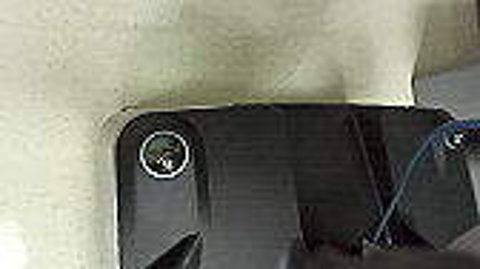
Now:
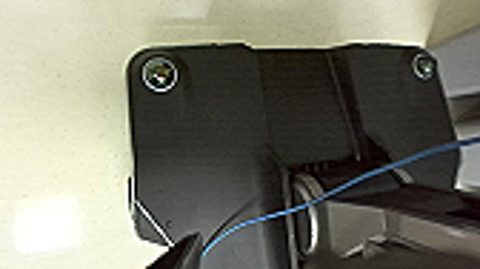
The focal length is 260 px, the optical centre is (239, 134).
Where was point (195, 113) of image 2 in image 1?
[210, 205]
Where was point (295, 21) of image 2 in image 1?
[299, 56]
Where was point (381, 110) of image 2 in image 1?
[414, 187]
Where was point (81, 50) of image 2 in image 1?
[36, 76]
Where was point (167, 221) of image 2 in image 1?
out of view
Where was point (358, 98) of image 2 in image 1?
[393, 174]
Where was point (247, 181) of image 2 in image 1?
out of view
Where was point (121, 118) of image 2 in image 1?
[88, 168]
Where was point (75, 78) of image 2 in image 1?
[26, 114]
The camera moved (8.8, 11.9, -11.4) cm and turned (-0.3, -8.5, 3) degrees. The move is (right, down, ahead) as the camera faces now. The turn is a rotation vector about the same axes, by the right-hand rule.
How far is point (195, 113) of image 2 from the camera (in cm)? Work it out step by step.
Same point in image 1: (210, 205)
Lens distortion: small
Without the rotation = (210, 205) rotated by (0.3, 8.5, -3) degrees = (252, 204)
Disparity in y = 204 - 113 = 91 px
Pixels from centre = 204 - 134 = 70 px
Depth = (focal length * move down - pixels from centre * move ahead) / disparity = (260 * 11.9 - 70 * (-11.4)) / 91 = (3094 - (-798)) / 91 = 3892 / 91 = 42.8 cm
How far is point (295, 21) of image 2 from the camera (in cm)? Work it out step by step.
Same point in image 1: (299, 56)
Lens distortion: small
Without the rotation = (299, 56) rotated by (0.3, 8.5, -3) degrees = (337, 47)
Disparity in x = 337 - 295 = 42 px
Pixels from centre = 337 - 239 = 98 px
Depth = (focal length * move right - pixels from centre * move ahead) / disparity = (260 * 8.8 - 98 * (-11.4)) / 42 = (2288 - (-1117.2)) / 42 = 3405.2 / 42 = 81.1 cm
